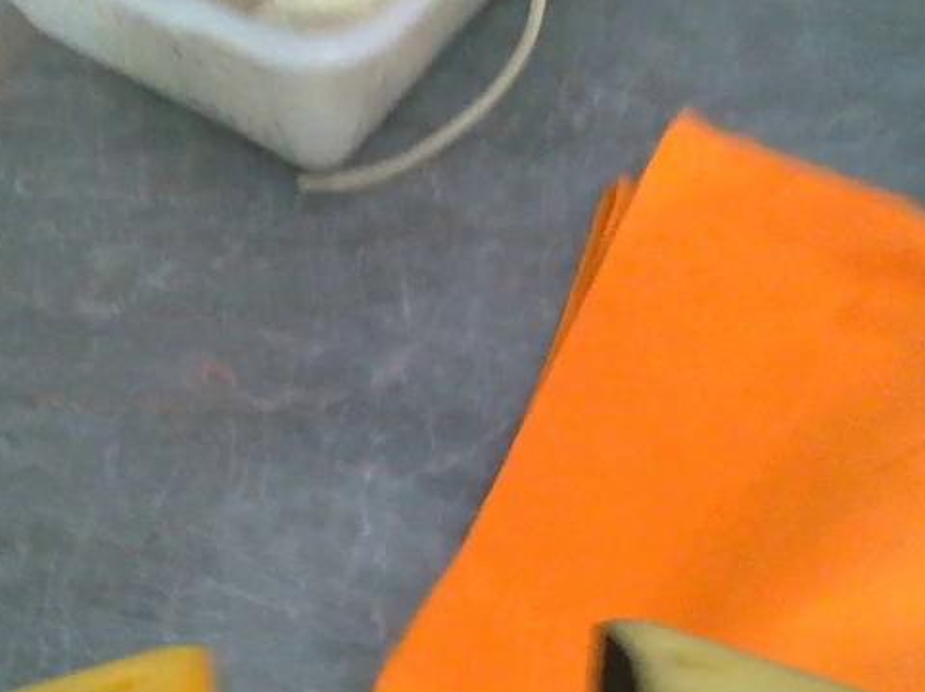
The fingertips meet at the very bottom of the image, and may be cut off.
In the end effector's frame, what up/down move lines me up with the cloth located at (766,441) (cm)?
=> down by 7.1 centimetres
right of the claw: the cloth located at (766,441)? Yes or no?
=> yes
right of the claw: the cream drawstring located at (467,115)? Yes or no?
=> yes
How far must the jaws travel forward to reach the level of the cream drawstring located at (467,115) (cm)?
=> 30.4 centimetres
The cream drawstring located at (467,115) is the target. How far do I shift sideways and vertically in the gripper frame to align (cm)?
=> right by 2.9 centimetres, up by 3.2 centimetres
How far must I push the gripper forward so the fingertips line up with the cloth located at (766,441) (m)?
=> 0.179 metres
